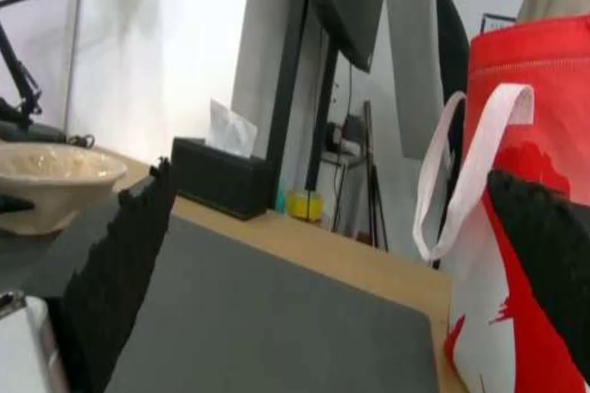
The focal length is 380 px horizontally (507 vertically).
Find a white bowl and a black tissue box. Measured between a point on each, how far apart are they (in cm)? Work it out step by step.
White bowl: pixel (78, 184), depth ≈ 49.1 cm
Black tissue box: pixel (231, 184), depth ≈ 81.7 cm
Offset in the image plane ≈ 14.0 cm
Depth offset = 81.7 - 49.1 = 32.6 cm
Straight-line distance = sqrt(offset in the image plane^2 + depth offset^2) = sqrt(14.0^2 + 32.6^2) = 35.5 cm
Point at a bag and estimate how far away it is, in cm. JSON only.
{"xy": [579, 129], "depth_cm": 24.6}
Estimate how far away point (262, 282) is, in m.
0.56
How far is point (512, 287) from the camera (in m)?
0.28
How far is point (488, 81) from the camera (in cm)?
30.4
